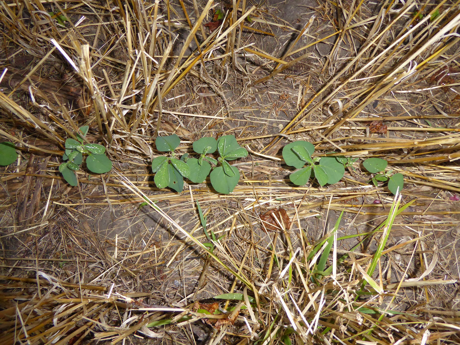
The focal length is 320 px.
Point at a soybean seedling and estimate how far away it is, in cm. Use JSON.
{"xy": [310, 164], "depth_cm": 32.1}
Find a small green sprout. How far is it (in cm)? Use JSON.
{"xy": [77, 157], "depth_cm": 31.9}
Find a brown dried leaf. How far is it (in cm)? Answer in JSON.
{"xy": [275, 219], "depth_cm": 32.6}
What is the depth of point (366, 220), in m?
0.334
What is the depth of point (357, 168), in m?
0.347
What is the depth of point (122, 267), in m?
0.318
